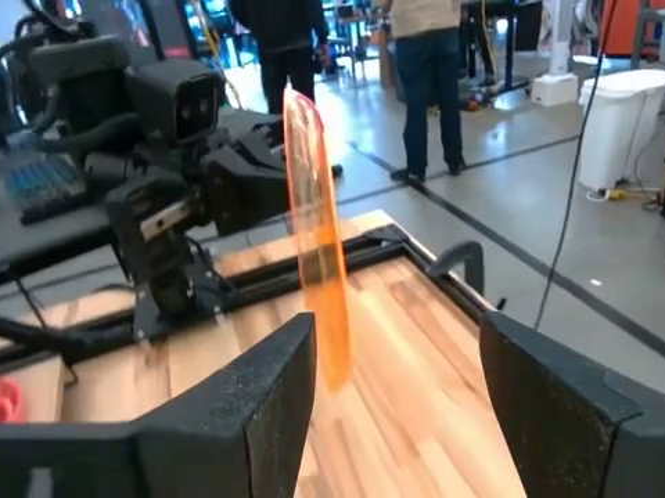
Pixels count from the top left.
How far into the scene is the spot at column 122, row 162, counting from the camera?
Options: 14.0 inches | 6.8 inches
14.0 inches
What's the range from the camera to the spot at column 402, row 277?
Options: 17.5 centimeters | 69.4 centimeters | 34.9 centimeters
69.4 centimeters
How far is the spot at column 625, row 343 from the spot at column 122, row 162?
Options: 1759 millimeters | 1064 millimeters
1759 millimeters
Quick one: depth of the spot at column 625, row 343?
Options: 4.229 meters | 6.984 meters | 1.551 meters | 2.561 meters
1.551 meters
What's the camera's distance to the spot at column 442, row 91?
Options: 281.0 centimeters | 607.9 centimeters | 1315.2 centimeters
281.0 centimeters
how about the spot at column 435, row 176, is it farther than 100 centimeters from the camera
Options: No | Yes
Yes
